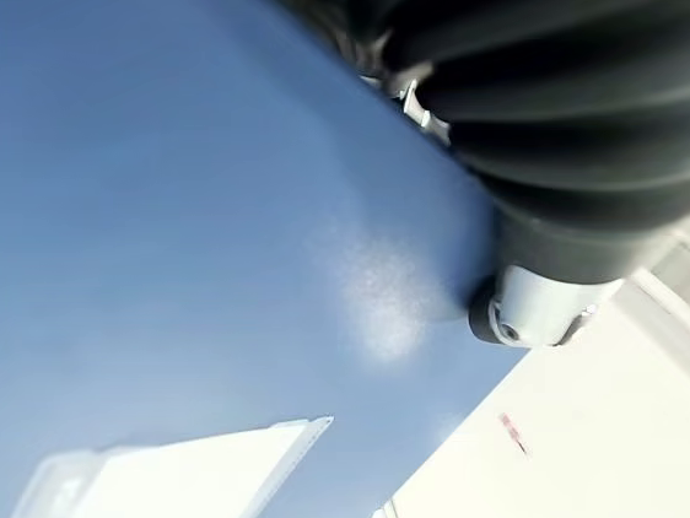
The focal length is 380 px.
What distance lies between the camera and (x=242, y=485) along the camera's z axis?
0.12 meters

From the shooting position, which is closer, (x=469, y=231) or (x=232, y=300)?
(x=232, y=300)

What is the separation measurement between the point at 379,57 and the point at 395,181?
23 millimetres

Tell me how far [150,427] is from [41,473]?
0.95 inches

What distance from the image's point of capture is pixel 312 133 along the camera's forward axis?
65 millimetres

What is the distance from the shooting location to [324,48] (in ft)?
0.19

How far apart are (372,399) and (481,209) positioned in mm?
63

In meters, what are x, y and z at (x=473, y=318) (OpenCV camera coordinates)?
(0.038, 0.018, 0.113)

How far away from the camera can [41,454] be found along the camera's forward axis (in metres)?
0.08

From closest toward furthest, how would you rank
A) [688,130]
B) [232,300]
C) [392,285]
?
1. [688,130]
2. [232,300]
3. [392,285]

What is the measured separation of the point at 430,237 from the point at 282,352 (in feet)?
0.15

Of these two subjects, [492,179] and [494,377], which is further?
[494,377]

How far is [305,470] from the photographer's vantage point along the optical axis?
11.5 cm

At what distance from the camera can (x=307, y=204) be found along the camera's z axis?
69 millimetres

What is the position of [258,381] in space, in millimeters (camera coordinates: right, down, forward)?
(-20, 28, 88)

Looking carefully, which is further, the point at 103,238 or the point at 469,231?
the point at 469,231

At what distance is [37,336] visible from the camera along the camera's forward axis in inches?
2.54

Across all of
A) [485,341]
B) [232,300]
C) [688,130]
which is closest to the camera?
[688,130]

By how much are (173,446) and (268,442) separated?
0.02 m

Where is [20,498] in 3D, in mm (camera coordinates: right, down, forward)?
(-76, 56, 87)

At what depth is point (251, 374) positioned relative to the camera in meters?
0.09

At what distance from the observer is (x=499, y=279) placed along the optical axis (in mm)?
102

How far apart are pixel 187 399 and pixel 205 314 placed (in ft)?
0.09
